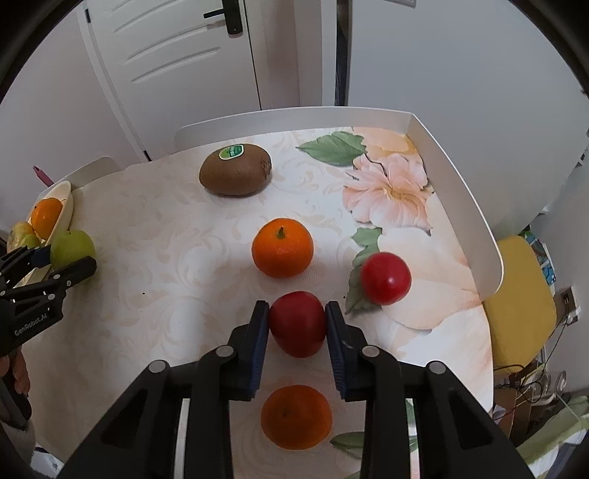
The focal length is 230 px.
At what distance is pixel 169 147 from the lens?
1.076 m

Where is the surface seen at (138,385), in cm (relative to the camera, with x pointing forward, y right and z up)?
(5.3, -5.3, -4.6)

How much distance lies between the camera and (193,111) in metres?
0.906

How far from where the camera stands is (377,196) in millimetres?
178

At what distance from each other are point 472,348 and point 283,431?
130 mm

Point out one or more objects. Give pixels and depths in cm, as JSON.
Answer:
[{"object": "red plum", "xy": [297, 328], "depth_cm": 10.7}, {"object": "kiwi", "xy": [236, 170], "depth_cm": 16.2}, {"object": "red tomato", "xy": [385, 278], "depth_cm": 12.0}]

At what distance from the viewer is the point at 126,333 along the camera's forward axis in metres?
0.130

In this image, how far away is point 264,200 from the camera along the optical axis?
18.3 centimetres

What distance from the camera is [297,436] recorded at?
0.078 m

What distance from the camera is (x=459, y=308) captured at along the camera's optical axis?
0.123 meters

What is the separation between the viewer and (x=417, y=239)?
15.4cm

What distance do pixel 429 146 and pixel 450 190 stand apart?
0.054 metres

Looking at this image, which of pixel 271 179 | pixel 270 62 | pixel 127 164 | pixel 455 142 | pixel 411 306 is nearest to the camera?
pixel 411 306

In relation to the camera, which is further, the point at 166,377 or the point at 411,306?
the point at 411,306

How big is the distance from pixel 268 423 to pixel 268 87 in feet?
3.757

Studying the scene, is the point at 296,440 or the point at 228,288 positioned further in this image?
the point at 228,288

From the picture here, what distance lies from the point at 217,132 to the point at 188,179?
62 millimetres

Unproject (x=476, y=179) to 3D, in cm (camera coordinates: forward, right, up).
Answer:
(37.2, 41.4, 16.5)
